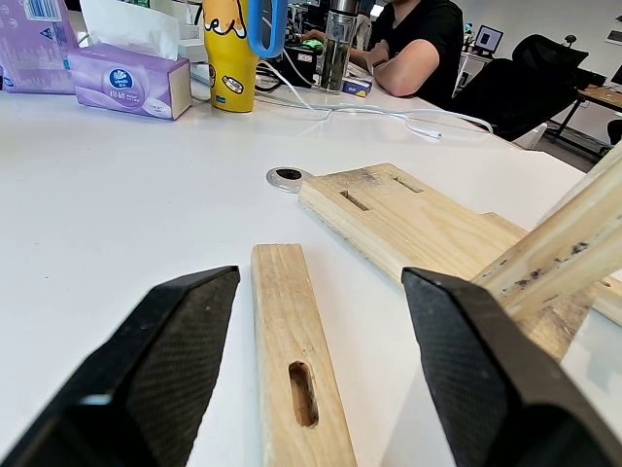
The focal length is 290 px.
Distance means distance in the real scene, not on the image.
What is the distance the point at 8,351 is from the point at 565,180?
73.3cm

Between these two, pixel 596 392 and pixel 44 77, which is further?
pixel 44 77

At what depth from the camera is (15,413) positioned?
122mm

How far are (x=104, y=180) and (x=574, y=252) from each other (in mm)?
339

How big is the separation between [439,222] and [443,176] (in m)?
0.205

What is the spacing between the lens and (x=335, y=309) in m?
0.200

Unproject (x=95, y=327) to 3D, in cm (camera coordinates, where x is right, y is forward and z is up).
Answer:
(-11.9, 15.9, -3.9)

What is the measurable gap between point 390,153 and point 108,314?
0.433m

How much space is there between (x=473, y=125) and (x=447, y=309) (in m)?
0.852

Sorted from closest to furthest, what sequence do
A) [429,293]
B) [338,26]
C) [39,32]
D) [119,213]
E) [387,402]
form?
[429,293] → [387,402] → [119,213] → [39,32] → [338,26]

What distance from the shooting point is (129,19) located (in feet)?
1.201

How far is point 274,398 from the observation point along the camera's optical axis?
12.9 centimetres

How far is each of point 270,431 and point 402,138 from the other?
0.548 m

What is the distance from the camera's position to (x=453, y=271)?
0.216 metres

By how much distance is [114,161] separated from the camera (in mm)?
292

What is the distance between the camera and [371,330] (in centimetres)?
19.3

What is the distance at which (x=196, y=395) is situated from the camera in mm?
71

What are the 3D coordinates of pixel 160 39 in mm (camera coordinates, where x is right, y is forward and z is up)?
(-203, 382, 280)

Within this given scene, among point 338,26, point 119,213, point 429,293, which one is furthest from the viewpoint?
point 338,26

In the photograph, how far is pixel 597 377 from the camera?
0.201 m

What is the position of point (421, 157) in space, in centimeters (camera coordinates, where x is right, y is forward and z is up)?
(17.3, 48.8, 16.2)

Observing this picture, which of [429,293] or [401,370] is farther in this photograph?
[401,370]

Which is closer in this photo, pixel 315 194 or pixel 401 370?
pixel 401 370
